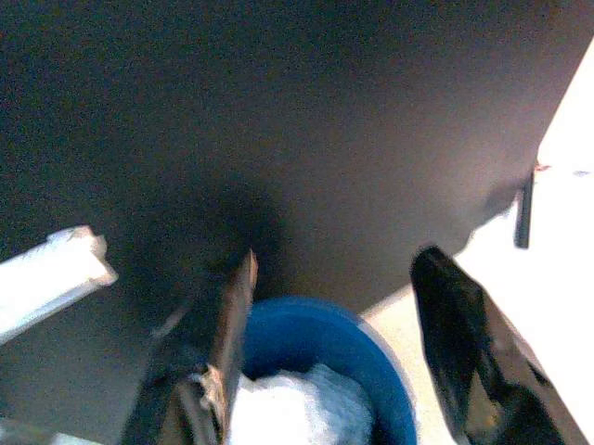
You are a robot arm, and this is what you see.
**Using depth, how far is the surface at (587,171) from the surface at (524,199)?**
0.226 metres

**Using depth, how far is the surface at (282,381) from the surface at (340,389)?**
0.082 metres

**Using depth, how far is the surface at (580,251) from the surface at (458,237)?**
0.282 metres

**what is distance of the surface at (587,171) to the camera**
0.950 metres

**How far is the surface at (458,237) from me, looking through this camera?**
0.812 metres

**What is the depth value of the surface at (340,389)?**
0.529 metres

